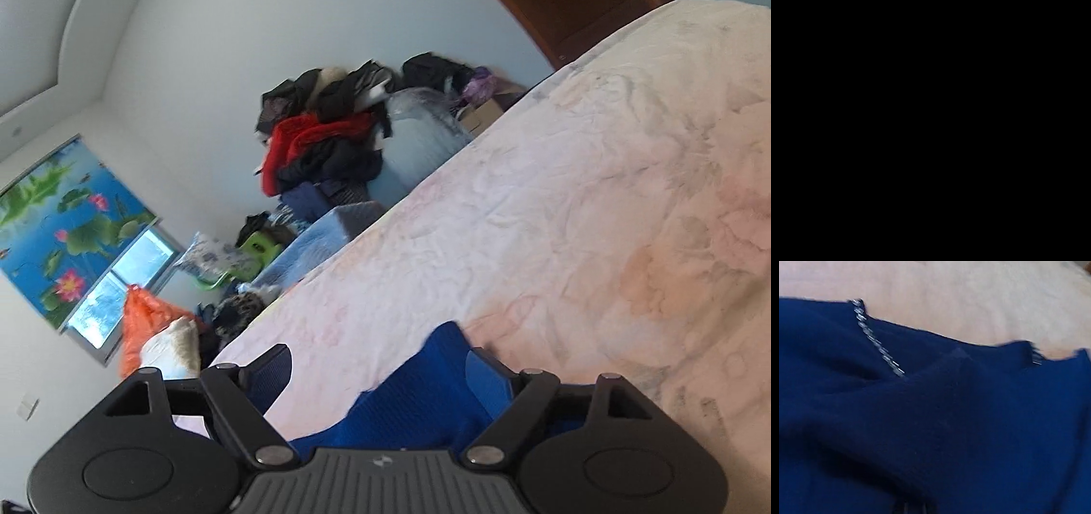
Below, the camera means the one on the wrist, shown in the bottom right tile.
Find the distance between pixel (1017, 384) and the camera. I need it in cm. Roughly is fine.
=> 28 centimetres
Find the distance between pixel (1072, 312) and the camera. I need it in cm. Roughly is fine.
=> 50 centimetres
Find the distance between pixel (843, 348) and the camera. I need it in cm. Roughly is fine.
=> 21 centimetres
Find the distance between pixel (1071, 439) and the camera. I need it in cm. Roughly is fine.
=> 27 centimetres
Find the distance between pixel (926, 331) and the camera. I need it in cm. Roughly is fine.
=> 28 centimetres
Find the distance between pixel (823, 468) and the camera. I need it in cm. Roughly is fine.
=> 15 centimetres
